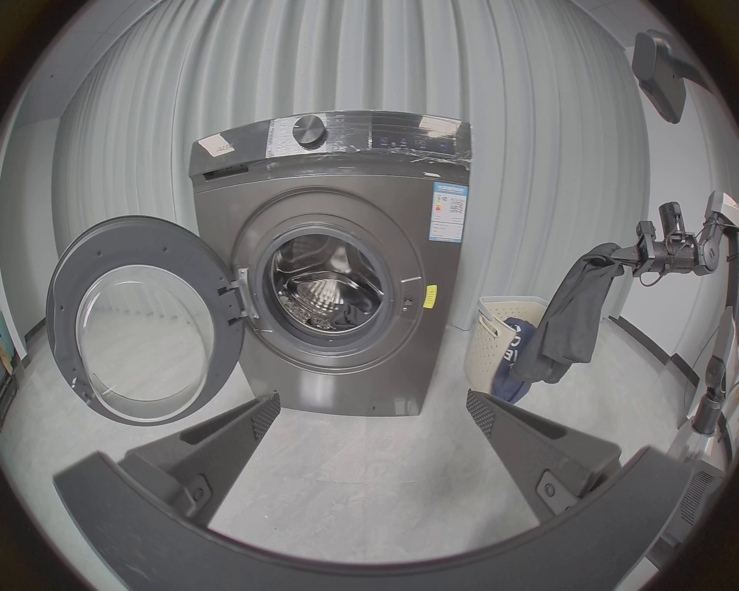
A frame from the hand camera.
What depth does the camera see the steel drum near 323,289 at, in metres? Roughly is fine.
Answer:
around 0.73 m
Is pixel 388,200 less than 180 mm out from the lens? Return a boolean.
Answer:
false
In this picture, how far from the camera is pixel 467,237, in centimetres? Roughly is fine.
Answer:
around 92 cm
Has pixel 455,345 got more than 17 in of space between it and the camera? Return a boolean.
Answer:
true
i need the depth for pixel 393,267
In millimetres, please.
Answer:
around 403 mm
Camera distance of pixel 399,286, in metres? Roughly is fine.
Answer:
around 0.42 m
